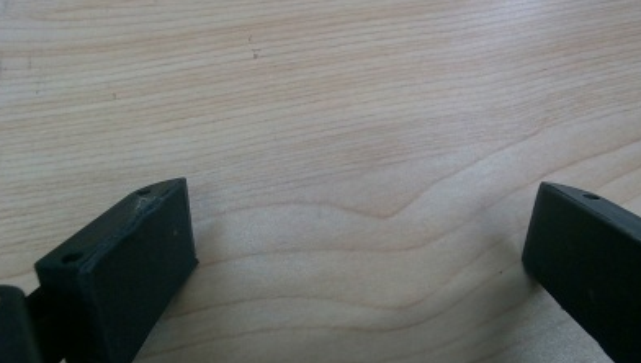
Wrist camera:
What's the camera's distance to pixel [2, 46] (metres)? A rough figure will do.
0.13 m.

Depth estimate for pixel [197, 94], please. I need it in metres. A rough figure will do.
0.12 m.

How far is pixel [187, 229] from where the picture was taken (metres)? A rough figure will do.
0.08 m.

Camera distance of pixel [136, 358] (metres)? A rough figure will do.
0.09 m.

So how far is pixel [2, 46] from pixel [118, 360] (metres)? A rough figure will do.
0.13 m.

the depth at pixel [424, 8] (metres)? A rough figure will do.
0.14 m.

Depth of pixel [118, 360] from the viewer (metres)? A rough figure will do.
0.06 m.

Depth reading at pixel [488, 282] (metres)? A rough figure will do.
0.09 m.

